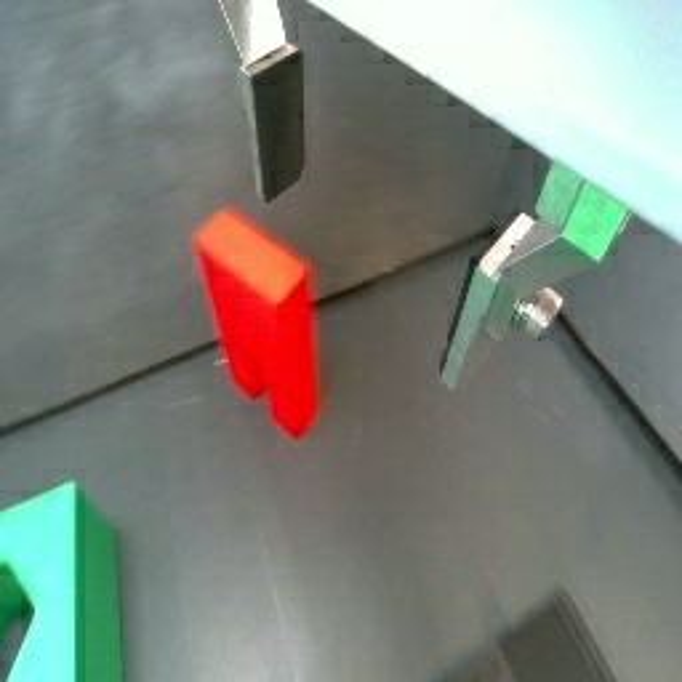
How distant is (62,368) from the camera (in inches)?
11.25

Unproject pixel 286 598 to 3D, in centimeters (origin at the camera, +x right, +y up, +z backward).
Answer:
(-2.6, -10.7, -23.3)

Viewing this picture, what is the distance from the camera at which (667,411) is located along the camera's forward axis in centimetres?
26.5

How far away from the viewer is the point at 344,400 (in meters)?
0.294

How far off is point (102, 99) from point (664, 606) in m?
0.409

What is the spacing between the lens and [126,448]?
0.279 meters

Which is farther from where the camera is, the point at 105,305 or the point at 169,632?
the point at 105,305

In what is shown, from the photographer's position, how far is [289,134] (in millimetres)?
168

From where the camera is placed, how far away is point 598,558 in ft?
0.784

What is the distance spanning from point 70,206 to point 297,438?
19.1 centimetres

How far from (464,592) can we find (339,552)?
72 mm

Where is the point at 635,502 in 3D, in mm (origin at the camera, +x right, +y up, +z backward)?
(186, -73, -254)

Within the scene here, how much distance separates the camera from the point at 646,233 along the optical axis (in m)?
0.283

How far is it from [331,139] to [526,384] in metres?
0.197

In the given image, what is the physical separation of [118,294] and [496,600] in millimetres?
282

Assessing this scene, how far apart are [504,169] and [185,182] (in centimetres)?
26.2

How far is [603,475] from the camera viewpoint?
263mm

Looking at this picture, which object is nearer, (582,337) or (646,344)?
(646,344)

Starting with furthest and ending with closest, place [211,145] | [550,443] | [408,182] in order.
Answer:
[408,182] → [211,145] → [550,443]

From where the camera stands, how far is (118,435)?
284 mm

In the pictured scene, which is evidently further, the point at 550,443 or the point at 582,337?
the point at 582,337

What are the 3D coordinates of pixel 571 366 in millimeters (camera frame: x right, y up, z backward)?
(175, -12, -304)

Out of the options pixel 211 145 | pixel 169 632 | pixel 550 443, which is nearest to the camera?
pixel 169 632
